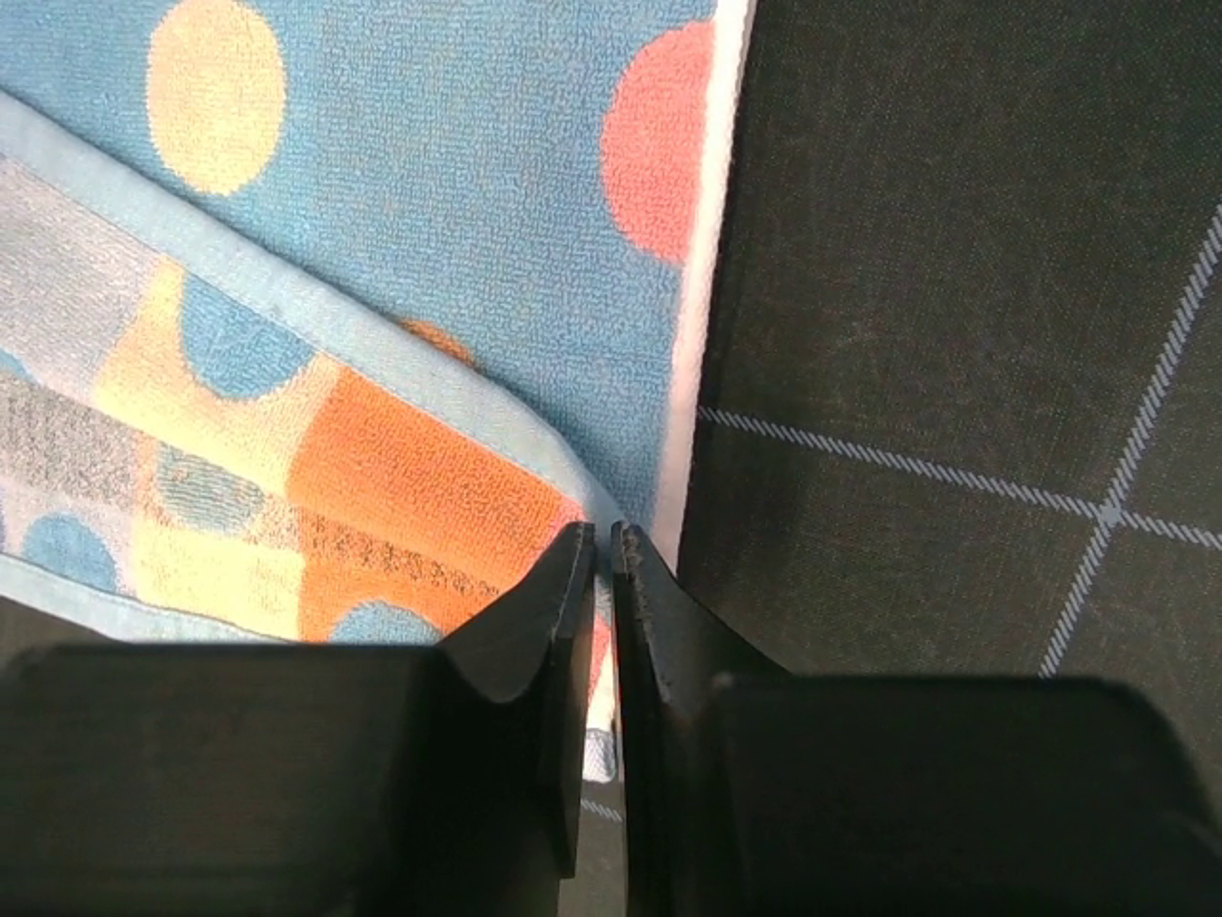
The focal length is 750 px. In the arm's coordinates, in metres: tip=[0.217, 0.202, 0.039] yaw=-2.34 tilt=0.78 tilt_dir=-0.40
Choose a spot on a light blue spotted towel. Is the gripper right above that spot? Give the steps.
Light blue spotted towel: at (489, 176)
Going straight down, the gripper lands at: (617, 534)
Offset right in the picture ≈ -0.031 m
Offset up in the picture ≈ 0.075 m
Picture right, in the arm's axes = (cos(yaw), sin(yaw)) = (cos(-2.34), sin(-2.34)) = (-0.696, -0.718)
Picture up, in the arm's axes = (-sin(yaw), cos(yaw)) = (0.718, -0.696)
Move = offset right · picture right + offset up · picture up = -0.031 · (-0.696, -0.718) + 0.075 · (0.718, -0.696) = (0.075, -0.030) m
Goal = tip + move = (0.217, 0.202) + (0.075, -0.030) = (0.292, 0.172) m
Length of the move = √(0.075² + (-0.030)²) = 0.081 m
Lined up (within 0.02 m)? 0.081 ≥ 0.02, so no
